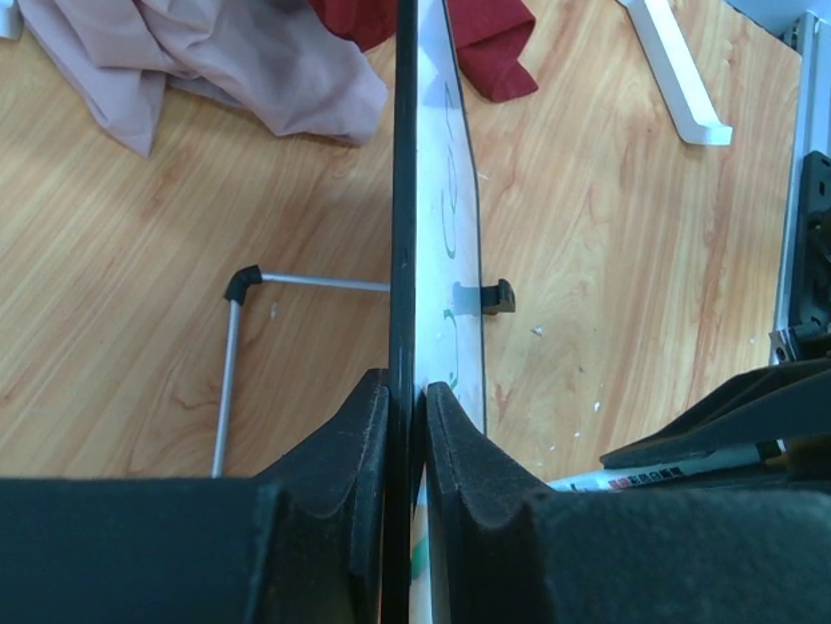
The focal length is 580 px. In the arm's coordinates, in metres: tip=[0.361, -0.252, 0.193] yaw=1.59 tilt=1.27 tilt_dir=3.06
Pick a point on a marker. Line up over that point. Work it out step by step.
Marker: pixel (751, 453)
Going straight down, the gripper lands at: (312, 467)
Offset right in the image ≈ 0.141 m
Offset up in the image ≈ -0.005 m, after correcting for the viewing angle (in raw pixels, the point is above the landing spot)
Image right, in the arm's axes = (cos(yaw), sin(yaw)) = (cos(1.59), sin(1.59)) = (-0.019, 1.000)
Image up, in the arm's axes = (-sin(yaw), cos(yaw)) = (-1.000, -0.019)
Move = offset right × image right + offset up × image up = 0.141 × (-0.019, 1.000) + (-0.005) × (-1.000, -0.019) = (0.002, 0.141) m
Target = tip + move = (0.361, -0.252) + (0.002, 0.141) = (0.363, -0.111) m
Length of the move = √(0.002² + 0.141²) = 0.141 m
Lined up before moving (within 0.02 m)? 0.141 ≥ 0.02, so no
